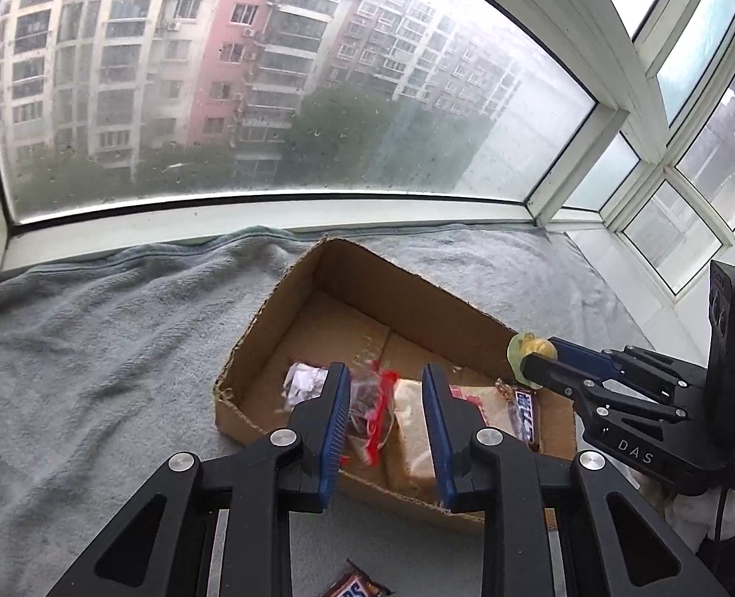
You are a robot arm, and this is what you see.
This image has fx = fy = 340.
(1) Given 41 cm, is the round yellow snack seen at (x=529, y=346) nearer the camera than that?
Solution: yes
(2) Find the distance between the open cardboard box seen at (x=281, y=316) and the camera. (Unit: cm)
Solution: 24.0 cm or so.
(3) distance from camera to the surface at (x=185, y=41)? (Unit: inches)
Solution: That's 6.7 in.
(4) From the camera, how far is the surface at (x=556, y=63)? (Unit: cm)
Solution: Depth: 34.5 cm.
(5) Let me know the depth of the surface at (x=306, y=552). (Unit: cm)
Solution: I'd say 16.7 cm.
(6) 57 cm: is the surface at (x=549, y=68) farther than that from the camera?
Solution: no
